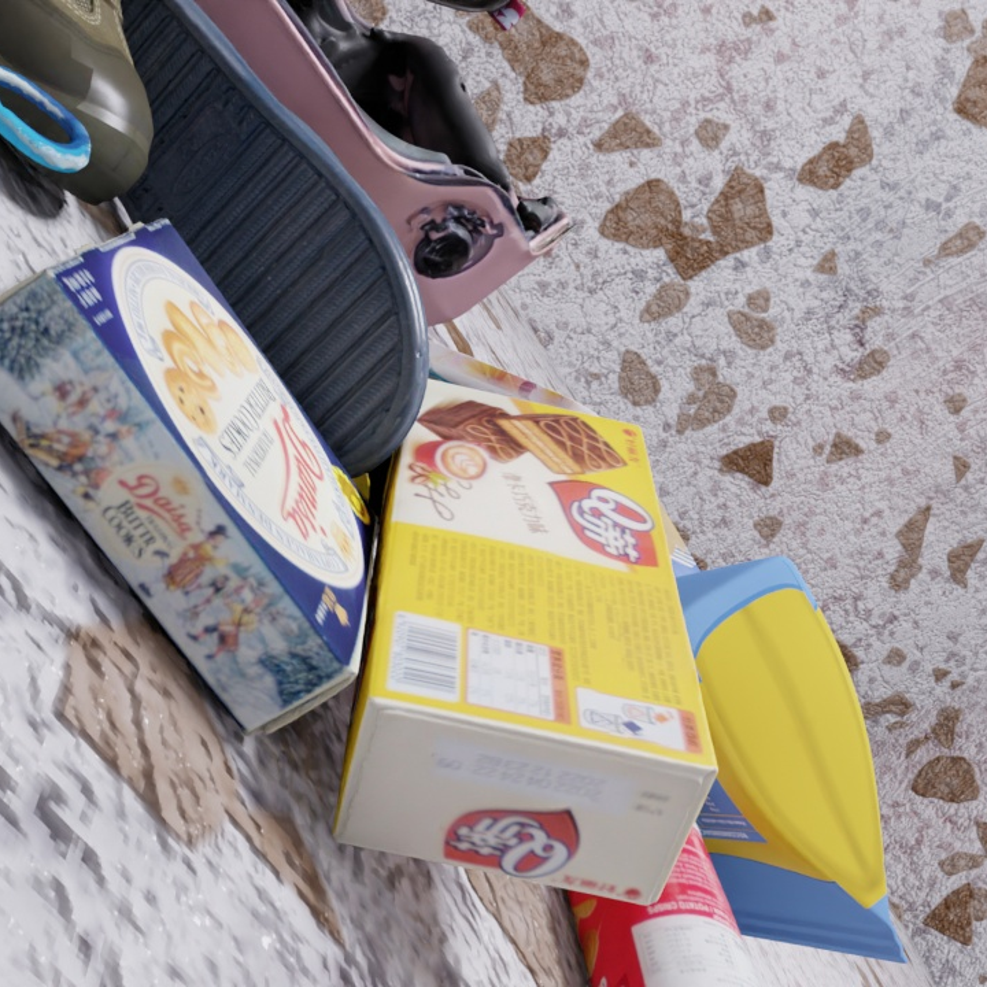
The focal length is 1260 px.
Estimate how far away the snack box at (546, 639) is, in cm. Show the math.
Edge pixels: (586, 413), (513, 877)
Actual span ≈ 17.8 cm
Span in the image = √((586 − 513)² + (877 − 413)²) = 470 px
Depth = focal length × actual span ÷ span in the image = 1260 × 17.8 ÷ 470 = 47.7 cm
